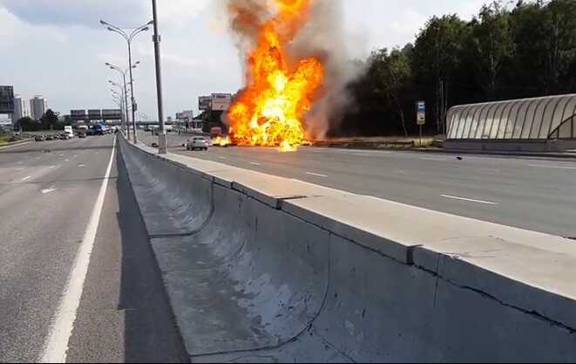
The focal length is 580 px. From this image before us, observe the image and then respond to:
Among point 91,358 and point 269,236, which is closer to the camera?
point 91,358

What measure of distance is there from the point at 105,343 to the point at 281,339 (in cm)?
140

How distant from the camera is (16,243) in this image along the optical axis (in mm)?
9195

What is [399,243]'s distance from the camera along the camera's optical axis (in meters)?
3.45

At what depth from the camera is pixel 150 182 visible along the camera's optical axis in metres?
18.9

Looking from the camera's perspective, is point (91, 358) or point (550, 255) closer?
point (550, 255)

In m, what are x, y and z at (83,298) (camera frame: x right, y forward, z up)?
(-2.07, 5.87, -1.18)

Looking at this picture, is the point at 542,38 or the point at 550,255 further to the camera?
the point at 542,38

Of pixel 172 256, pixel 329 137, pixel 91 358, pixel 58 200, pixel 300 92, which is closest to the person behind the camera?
pixel 91 358

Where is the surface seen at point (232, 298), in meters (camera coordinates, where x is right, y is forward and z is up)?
(-0.54, 5.63, -1.13)

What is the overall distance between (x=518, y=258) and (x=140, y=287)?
417 cm

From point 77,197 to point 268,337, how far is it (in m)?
12.8

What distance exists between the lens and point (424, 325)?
3.07m

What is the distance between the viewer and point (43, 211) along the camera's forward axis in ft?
42.8

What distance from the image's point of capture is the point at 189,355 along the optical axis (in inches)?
167

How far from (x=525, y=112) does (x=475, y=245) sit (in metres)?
33.9

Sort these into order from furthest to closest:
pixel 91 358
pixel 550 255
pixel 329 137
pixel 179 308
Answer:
pixel 329 137
pixel 179 308
pixel 91 358
pixel 550 255

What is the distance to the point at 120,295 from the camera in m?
5.93

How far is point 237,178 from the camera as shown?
8812 mm

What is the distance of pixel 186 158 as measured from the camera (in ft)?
59.5

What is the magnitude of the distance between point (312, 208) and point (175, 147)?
2475 inches

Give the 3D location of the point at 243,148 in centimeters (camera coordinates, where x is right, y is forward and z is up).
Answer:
(-417, 5438, 311)

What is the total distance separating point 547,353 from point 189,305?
12.1ft
